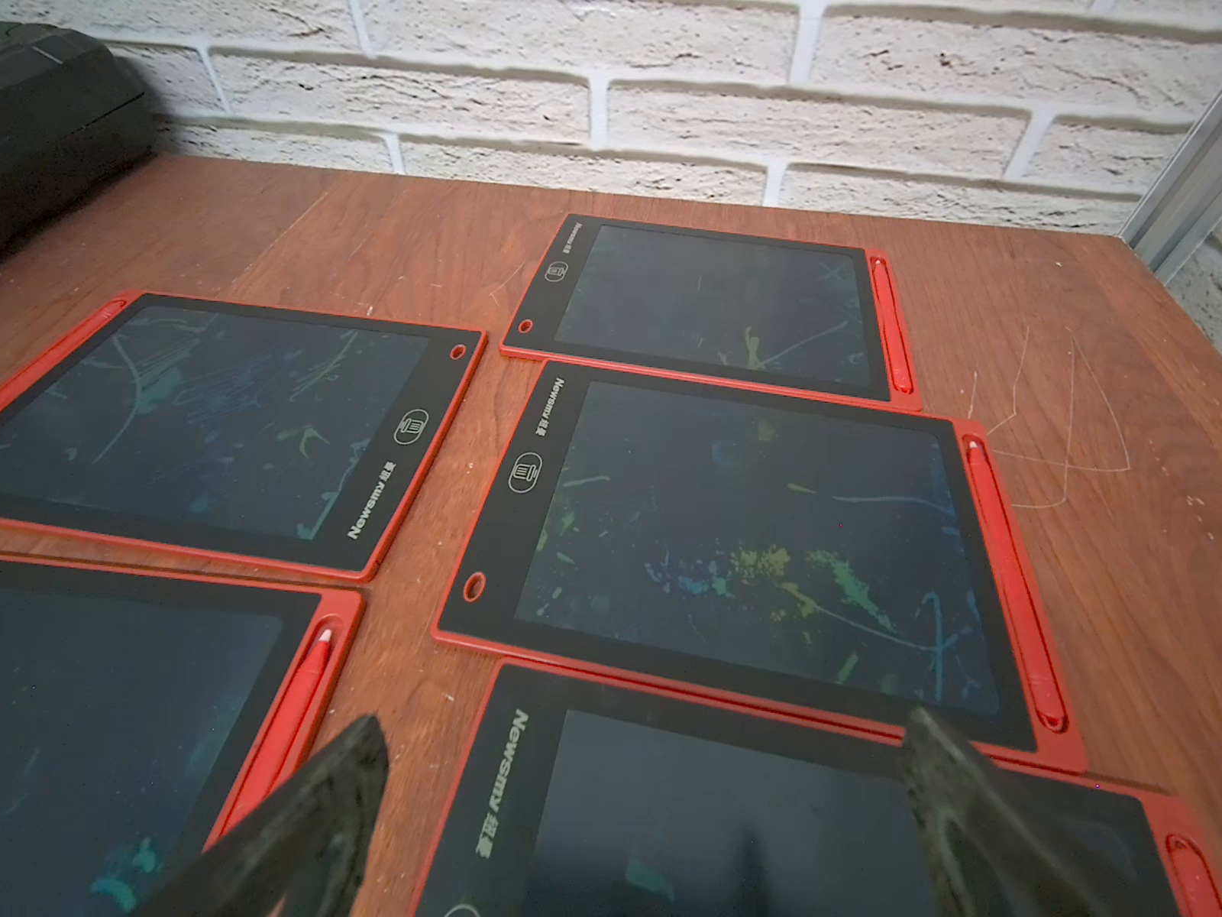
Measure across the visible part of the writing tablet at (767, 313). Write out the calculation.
True size ≈ 21.8 cm
Edge pixels: (530, 284), (903, 331)
Size in pixels = √((903 - 530)² + (331 - 284)²) = 376 px
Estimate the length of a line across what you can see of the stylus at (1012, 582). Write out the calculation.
True size ≈ 11.9 cm
Edge pixels: (970, 439), (1056, 732)
Size in pixels = √((1056 - 970)² + (732 - 439)²) = 305 px
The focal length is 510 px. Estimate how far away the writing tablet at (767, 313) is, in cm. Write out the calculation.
Distance = focal length · true size / size in pixels = 510 · 21.8 / 376 = 29.6 cm
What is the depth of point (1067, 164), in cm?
35.8
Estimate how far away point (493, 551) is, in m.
0.20
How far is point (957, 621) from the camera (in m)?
0.19
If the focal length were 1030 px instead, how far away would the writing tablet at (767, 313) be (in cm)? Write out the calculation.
Distance = focal length · true size / size in pixels = 1030 · 21.8 / 376 = 59.7 cm
